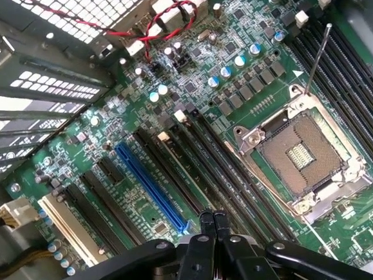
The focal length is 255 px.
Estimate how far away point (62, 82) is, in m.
0.155
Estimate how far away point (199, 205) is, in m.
0.216
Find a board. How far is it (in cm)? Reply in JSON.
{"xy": [117, 181], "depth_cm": 21.6}
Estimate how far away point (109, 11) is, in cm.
16.1
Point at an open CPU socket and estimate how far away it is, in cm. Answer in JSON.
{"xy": [303, 151], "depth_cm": 20.9}
